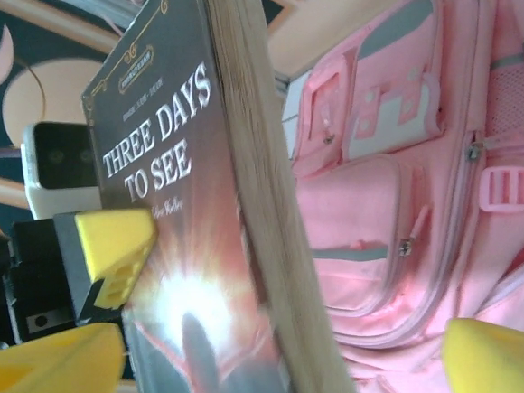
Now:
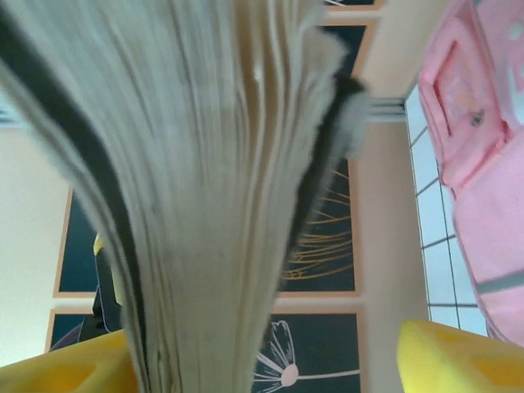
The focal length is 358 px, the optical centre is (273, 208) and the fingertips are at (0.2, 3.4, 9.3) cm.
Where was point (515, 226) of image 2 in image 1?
[322, 220]
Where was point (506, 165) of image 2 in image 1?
[331, 180]
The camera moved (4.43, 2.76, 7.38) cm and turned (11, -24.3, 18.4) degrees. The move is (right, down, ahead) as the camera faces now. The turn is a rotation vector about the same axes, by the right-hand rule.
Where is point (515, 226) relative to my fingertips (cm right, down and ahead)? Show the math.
Match in image 1: (322, 220)
Lens distortion: small
Without the rotation = (322, 220) rotated by (-11, 24.3, -18.4) degrees = (512, 251)
Parallax in y = 251 - 226 = 25 px
Pixels from centre = 251 - 208 = 43 px
Depth = (focal length · move down - pixels from centre · move ahead) / parallax = (358 · 2.76 - 43 · 7.38) / 25 = (988.08 - 317.34) / 25 = 670.74 / 25 = 26.8 cm
Right of the camera ≈ 18.3 cm
Down from the camera ≈ 1.4 cm
Offset = (right, down, depth) - fingertips = (18.3, 1.4, 26.8) - (0.2, 3.4, 9.3) = (18.1, -2.0, 17.5) cm
If I closed now, would that point be between the fingertips? no
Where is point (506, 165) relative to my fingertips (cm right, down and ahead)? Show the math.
Match in image 1: (331, 180)
Lens distortion: small
Without the rotation = (331, 180) rotated by (-11, 24.3, -18.4) degrees = (504, 203)
Parallax in y = 203 - 165 = 38 px
Pixels from centre = 203 - 208 = -5 px
Depth = (focal length · move down - pixels from centre · move ahead) / parallax = (358 · 2.76 - (-5) · 7.38) / 38 = (988.08 - (-36.9)) / 38 = 1024.98 / 38 = 27.0 cm
Right of the camera ≈ 17.8 cm
Down from the camera ≈ -3.2 cm
Offset = (right, down, depth) - fingertips = (17.8, -3.2, 27.0) - (0.2, 3.4, 9.3) = (17.6, -6.6, 17.7) cm
If I closed now, would that point be between the fingertips? no
